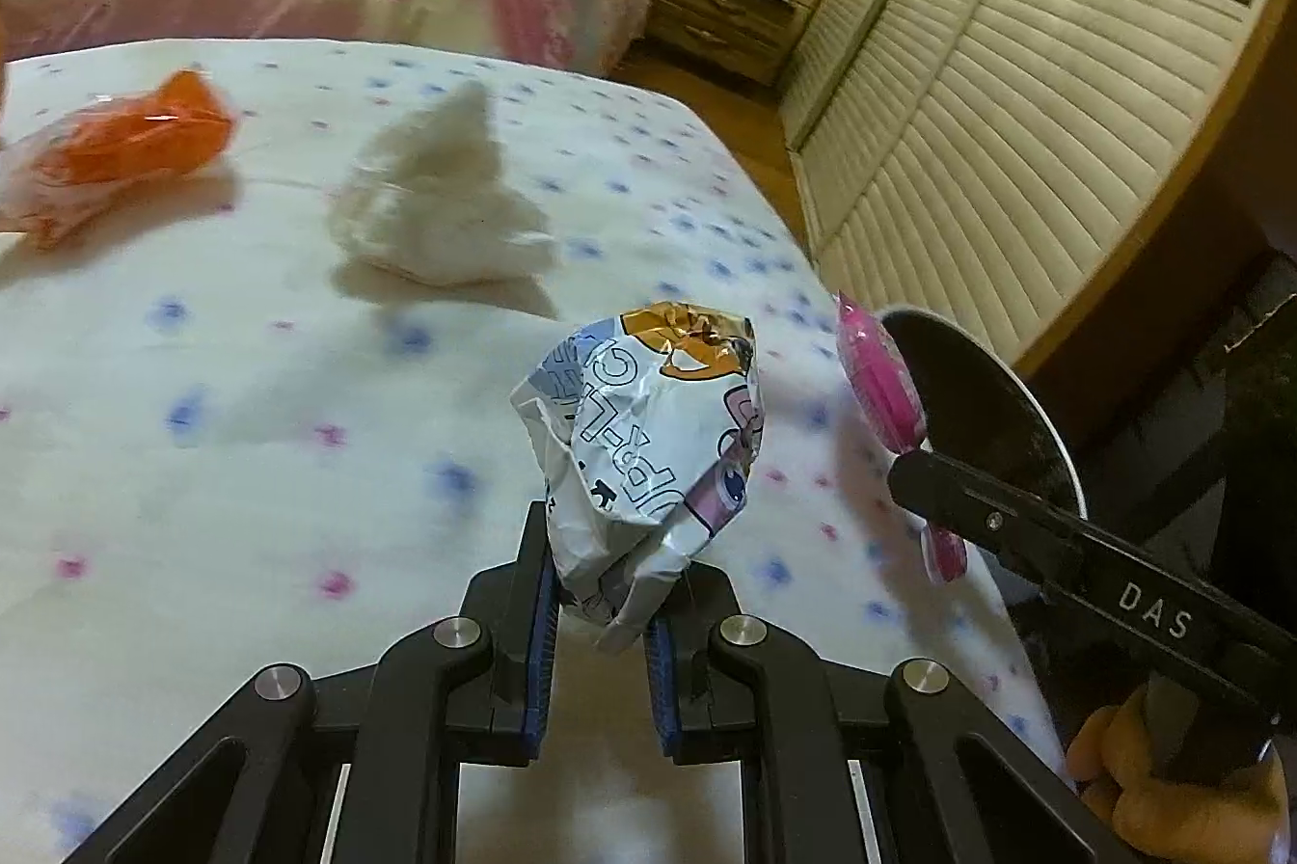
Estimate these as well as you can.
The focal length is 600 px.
Reading across the image the way English is read, which one comes earlier, the white printed wrapper or the white tissue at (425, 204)?
the white tissue

A list of the two items meant to run from left to right was accidentally written right to left. Which item heads that mistaken list, the white printed wrapper or the white tissue?
the white printed wrapper

Suppose a lens blur is added that grows stronger with distance from the camera. Which of the white printed wrapper or the white tissue would be less blurred?
the white printed wrapper

If you ran a tape measure from the lens to each object, which of the white printed wrapper or the white tissue would give the smaller reading?
the white printed wrapper

